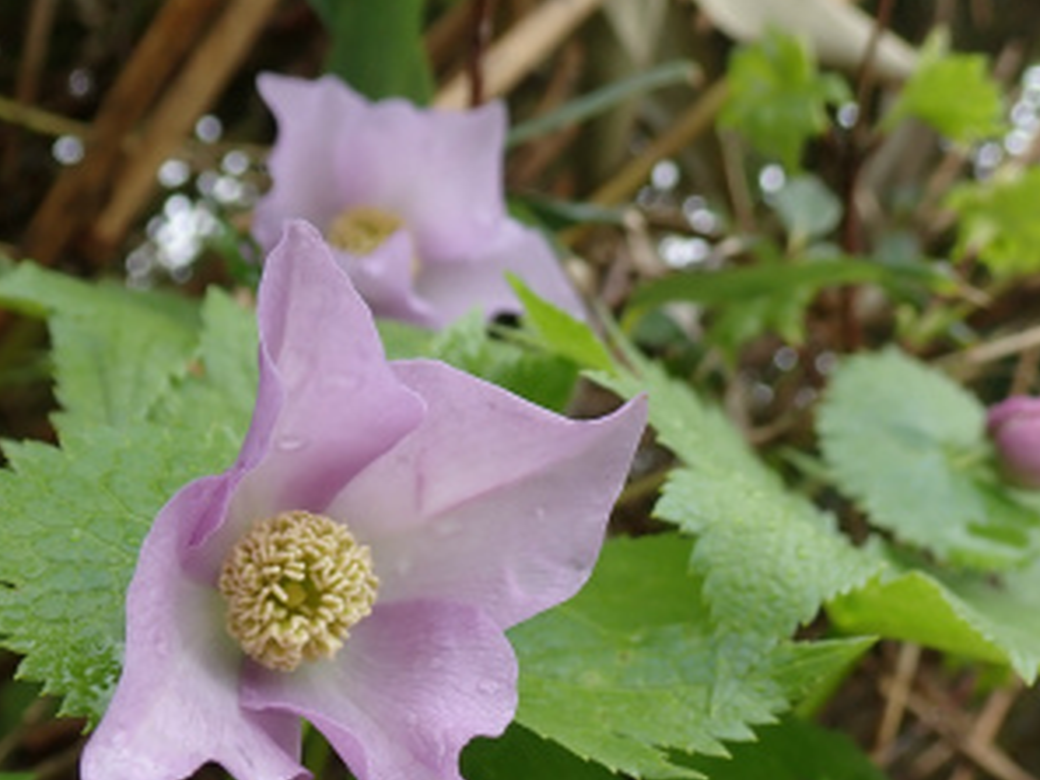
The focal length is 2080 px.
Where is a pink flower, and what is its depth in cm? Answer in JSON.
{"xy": [351, 568], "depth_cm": 26.4}
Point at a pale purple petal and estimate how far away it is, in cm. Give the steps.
Location: (183, 673)
Edge pixels: (180, 491), (183, 778)
Size in the image = √((183 − 180)² + (778 − 491)²) = 287 px
Physical size ≈ 3.3 cm
Depth = focal length × physical size ÷ size in the image = 2080 × 3.3 ÷ 287 = 23.9 cm
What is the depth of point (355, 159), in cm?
36.6
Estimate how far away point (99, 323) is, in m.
0.323
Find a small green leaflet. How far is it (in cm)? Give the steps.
Location: (723, 498)
Edge pixels: (523, 288), (817, 610)
Size in the image = √((817 − 523)² + (610 − 288)²) = 436 px
Physical size ≈ 5.9 cm
Depth = focal length × physical size ÷ size in the image = 2080 × 5.9 ÷ 436 = 28.1 cm
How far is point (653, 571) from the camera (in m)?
0.291
